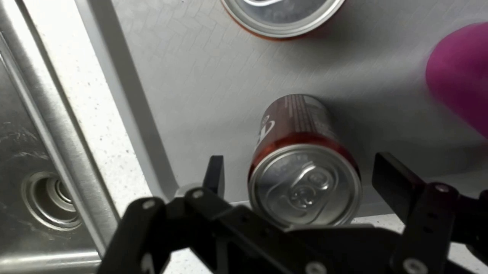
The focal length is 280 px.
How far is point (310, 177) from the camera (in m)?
0.131
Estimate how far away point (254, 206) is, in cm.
14.2
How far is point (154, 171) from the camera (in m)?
0.249
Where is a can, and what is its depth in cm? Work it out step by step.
Position in the image: (304, 181)
Endpoints: (251, 162), (352, 157)
Apparent size = sqrt((352 - 251)^2 + (162 - 157)^2) = 101 px
Physical size ≈ 4.8 cm
Depth = focal length * physical size / apparent size = 280 * 4.8 / 101 = 13.3 cm
